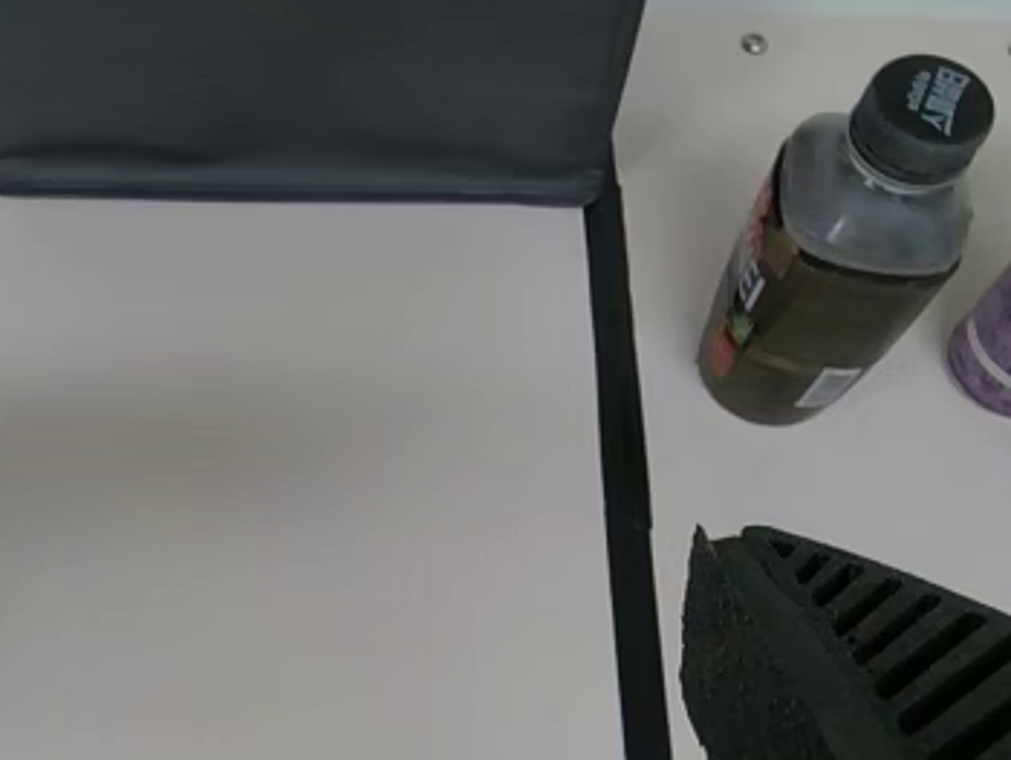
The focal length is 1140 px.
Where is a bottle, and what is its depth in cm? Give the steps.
Location: (853, 238)
Edge pixels: (756, 198), (944, 282)
Span in the image = √((944 - 756)² + (282 - 198)²) = 206 px
Actual span ≈ 7.0 cm
Depth = focal length · actual span / span in the image = 1140 · 7.0 / 206 = 38.7 cm
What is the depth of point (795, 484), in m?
0.481
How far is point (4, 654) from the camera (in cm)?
44.7
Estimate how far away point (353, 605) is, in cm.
45.7
